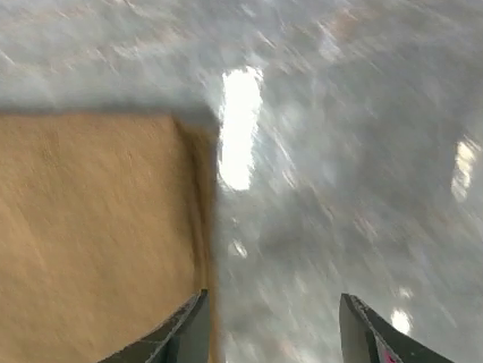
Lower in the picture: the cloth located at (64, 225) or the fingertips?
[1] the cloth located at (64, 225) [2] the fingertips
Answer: 2
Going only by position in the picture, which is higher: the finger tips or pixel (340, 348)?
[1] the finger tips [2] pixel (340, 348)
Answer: 1
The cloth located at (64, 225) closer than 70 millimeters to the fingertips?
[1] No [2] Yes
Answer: 1
